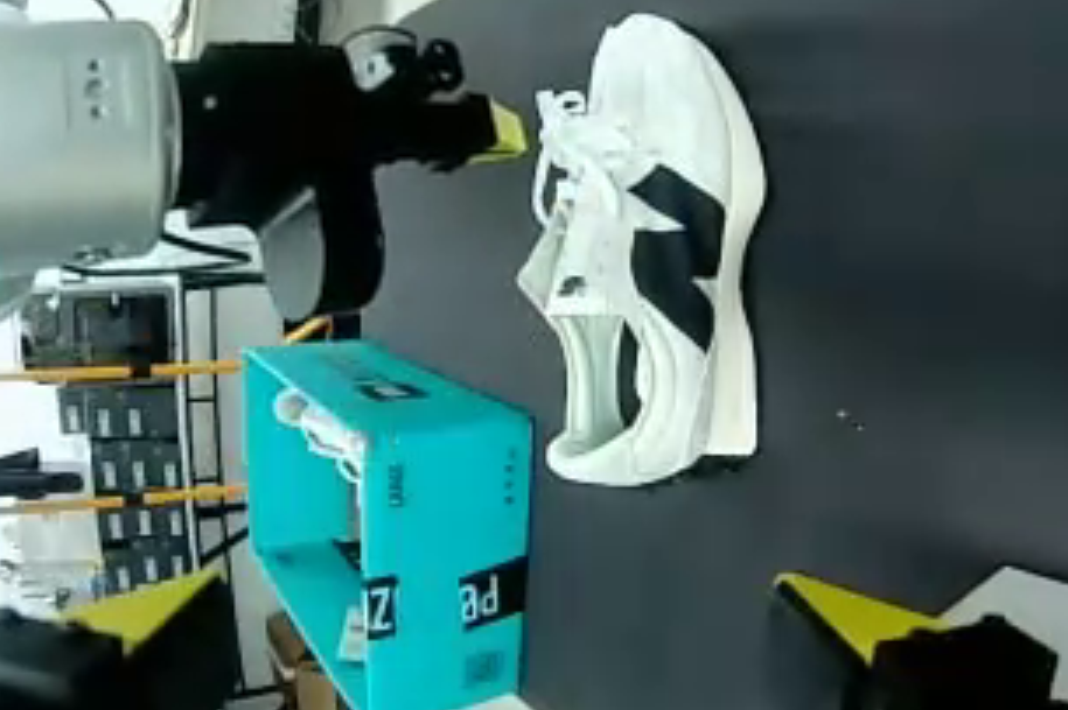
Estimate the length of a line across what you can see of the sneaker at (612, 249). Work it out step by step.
True span ~ 12.2 cm
Opposite edges: (538, 246), (745, 255)
Apparent span = sqrt((745 - 538)**2 + (255 - 246)**2) = 207 px
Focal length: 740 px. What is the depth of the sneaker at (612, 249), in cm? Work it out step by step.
Depth = focal length * true span / apparent span = 740 * 12.2 / 207 = 43.6 cm
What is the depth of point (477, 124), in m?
0.352
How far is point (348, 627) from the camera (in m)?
0.752
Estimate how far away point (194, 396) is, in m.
3.193
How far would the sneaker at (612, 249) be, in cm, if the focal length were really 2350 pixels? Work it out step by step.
Depth = focal length * true span / apparent span = 2350 * 12.2 / 207 = 138.5 cm
